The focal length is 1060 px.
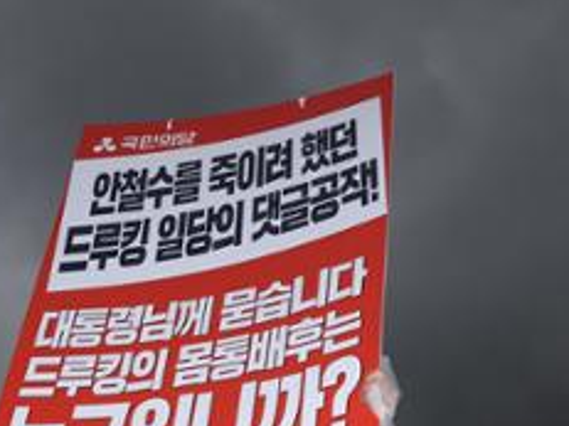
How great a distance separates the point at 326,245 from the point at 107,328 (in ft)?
2.64

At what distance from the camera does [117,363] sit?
3507 mm

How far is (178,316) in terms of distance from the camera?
11.8 ft

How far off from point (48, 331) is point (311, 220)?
99cm

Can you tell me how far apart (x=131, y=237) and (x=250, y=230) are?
18.1 inches

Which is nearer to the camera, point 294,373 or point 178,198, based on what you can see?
point 294,373

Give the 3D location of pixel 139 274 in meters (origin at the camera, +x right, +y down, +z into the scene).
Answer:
(-0.52, 0.22, 3.79)

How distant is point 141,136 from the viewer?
4227 mm

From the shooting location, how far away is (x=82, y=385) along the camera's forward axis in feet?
11.3

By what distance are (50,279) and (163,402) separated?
0.74 metres

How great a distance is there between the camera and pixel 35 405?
11.3 feet

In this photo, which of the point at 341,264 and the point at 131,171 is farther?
the point at 131,171

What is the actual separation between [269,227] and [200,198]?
1.13 ft

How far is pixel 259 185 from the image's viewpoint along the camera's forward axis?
12.7 ft

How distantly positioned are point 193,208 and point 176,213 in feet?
0.23

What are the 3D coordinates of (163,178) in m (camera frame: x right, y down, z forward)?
(-0.46, -0.13, 4.04)

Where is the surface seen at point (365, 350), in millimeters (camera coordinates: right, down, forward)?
(233, 401, 3138)

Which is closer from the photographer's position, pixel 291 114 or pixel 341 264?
pixel 341 264

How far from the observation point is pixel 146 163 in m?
4.11

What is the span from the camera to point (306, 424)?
3.06 m

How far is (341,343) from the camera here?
3.20 meters
